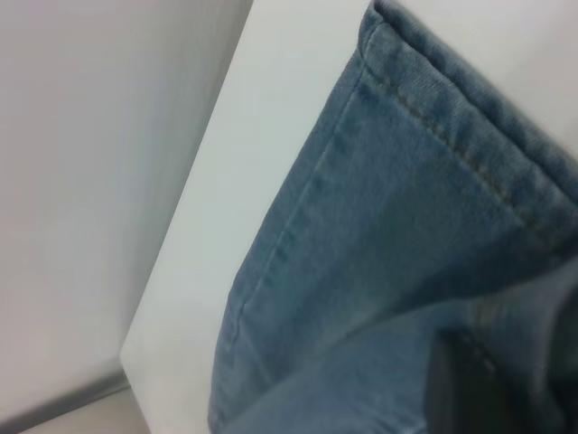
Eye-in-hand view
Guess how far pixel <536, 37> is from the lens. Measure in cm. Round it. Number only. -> 15
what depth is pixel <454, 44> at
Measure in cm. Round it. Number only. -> 17
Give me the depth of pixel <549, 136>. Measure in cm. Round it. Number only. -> 16
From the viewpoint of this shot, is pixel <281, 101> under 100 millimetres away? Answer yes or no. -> No.
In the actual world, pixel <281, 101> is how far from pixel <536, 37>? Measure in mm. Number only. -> 131
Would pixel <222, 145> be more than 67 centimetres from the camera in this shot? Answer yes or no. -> No.
